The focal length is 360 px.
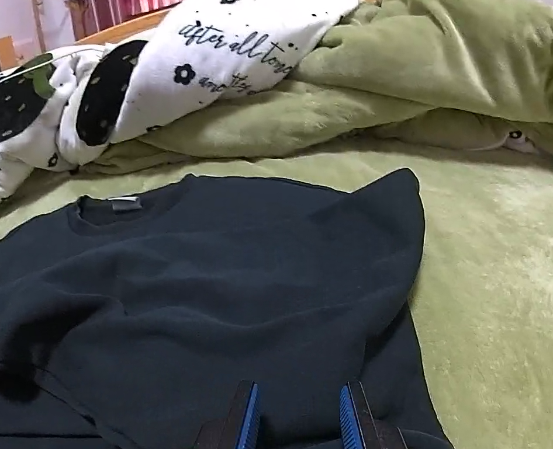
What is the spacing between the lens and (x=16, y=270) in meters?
0.326

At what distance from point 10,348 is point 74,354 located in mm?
50

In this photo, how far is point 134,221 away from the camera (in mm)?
363

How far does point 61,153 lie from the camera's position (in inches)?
20.42

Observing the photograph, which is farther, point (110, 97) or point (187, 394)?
point (110, 97)

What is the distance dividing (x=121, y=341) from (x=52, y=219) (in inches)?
11.91

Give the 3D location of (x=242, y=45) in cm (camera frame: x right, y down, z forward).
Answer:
(-4.3, -22.2, 40.4)

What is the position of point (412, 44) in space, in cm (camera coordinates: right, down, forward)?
(15.0, -21.9, 36.6)

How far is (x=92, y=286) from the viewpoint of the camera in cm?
22.2

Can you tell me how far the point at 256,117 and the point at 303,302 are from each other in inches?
11.69

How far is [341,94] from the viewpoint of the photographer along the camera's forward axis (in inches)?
16.55

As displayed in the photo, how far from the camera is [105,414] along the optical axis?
6.41 inches

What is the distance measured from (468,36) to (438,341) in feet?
1.173

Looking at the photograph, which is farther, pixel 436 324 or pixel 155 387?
pixel 436 324

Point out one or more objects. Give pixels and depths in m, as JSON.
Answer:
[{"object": "sweatshirt", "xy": [205, 301], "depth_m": 0.213}, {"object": "heaped green duvet", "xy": [497, 68], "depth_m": 0.337}]

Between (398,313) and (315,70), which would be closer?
(398,313)

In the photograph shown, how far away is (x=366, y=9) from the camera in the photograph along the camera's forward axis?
47.0cm

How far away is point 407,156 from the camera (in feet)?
1.419
